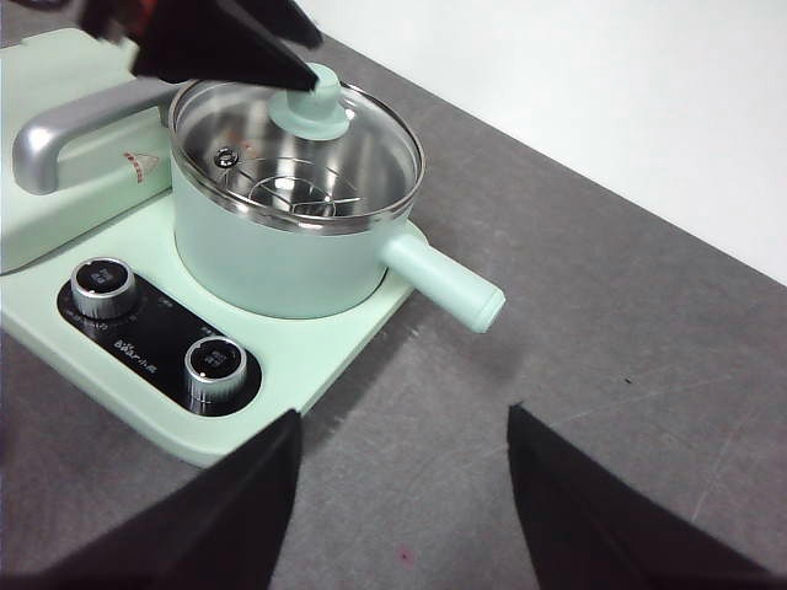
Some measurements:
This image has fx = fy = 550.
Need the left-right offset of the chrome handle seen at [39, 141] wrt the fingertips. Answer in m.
left by 0.209 m
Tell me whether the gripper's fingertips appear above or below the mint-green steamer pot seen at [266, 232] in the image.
below
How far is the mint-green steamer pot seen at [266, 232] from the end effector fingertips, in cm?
21.0 cm
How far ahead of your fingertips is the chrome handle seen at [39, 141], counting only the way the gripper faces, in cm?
22.6 cm
